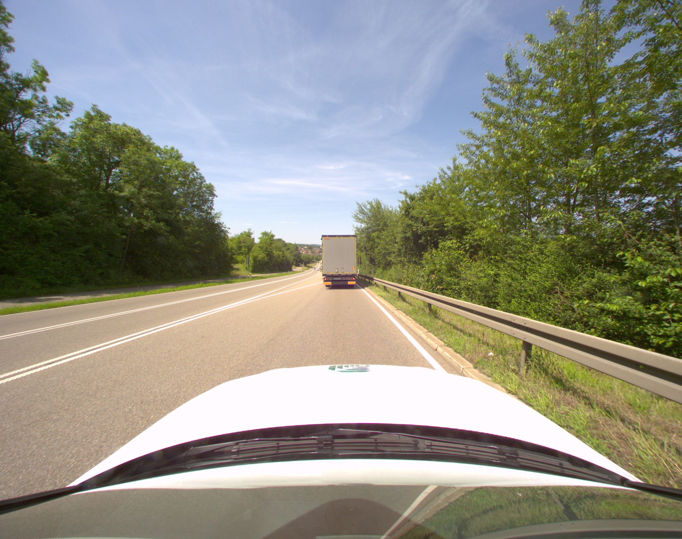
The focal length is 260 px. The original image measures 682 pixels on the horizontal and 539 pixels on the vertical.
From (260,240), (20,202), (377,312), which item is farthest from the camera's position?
(260,240)

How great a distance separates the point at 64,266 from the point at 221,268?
28950mm

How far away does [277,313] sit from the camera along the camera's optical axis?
8738 mm

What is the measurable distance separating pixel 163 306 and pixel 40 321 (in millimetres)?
3433

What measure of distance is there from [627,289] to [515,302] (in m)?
2.00

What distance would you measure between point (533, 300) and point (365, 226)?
27159mm

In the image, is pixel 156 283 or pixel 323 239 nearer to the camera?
pixel 323 239

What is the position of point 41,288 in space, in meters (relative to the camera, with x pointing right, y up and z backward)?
(-19.68, -1.29, -16.48)

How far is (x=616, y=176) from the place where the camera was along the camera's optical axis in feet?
15.2

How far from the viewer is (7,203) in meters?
16.9

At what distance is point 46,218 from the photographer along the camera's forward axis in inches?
779

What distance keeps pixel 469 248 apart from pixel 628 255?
6.33m

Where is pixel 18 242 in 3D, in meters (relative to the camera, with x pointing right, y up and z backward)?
(-21.04, 1.64, -16.40)

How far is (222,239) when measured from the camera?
41.7 metres

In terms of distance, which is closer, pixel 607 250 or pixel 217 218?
pixel 607 250

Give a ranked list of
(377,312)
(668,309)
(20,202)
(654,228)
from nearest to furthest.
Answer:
1. (668,309)
2. (654,228)
3. (377,312)
4. (20,202)

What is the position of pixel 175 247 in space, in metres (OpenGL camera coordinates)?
(-21.18, 2.53, -31.72)

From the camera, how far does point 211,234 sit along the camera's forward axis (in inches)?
1573

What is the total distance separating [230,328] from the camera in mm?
6526

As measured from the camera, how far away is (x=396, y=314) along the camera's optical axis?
8.13m

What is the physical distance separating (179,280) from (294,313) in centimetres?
2970

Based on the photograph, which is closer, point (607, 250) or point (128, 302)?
point (607, 250)

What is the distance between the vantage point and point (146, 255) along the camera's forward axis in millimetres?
27150
